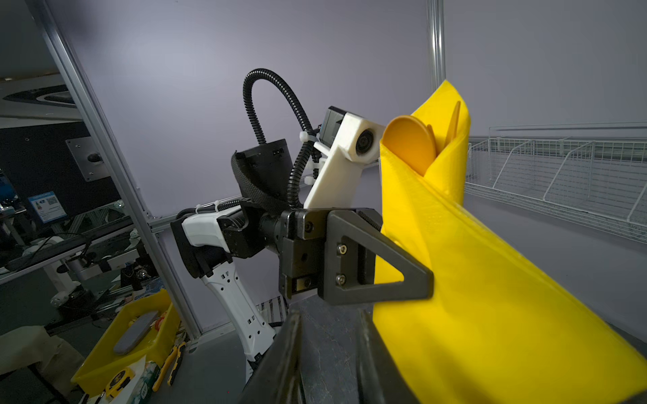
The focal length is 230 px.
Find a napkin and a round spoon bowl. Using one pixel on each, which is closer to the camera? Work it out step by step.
Napkin: pixel (490, 297), depth ≈ 9.8 cm
Round spoon bowl: pixel (409, 146), depth ≈ 14.0 cm
Compare the depths: 9.8 < 14.0
Closer: napkin
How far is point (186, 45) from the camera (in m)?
0.589
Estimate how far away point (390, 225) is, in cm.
15.0
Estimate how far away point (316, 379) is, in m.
0.550
